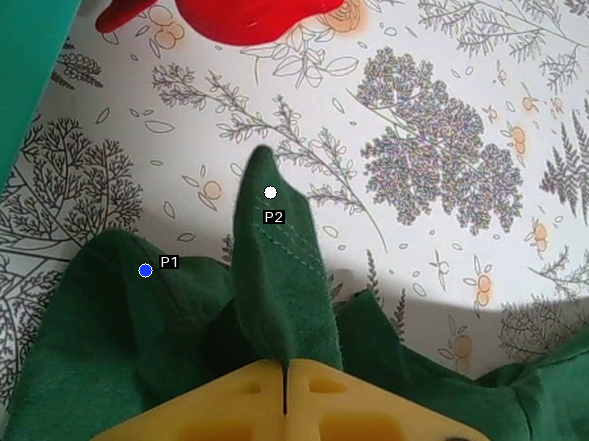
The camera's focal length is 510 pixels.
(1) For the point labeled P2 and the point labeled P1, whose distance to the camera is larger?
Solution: The point labeled P1
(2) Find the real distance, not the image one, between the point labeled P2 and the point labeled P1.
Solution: ~8.4 centimetres
